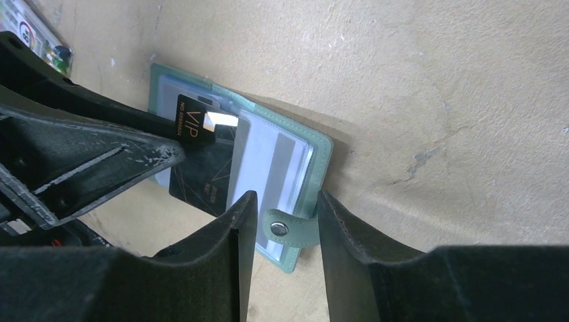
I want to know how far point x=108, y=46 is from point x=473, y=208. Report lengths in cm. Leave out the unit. 29.6
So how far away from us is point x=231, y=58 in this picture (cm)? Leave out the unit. 19.0
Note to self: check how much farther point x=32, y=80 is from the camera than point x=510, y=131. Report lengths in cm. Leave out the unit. 4.4
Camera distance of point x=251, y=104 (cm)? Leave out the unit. 18.6
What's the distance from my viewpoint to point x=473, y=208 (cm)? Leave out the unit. 14.6
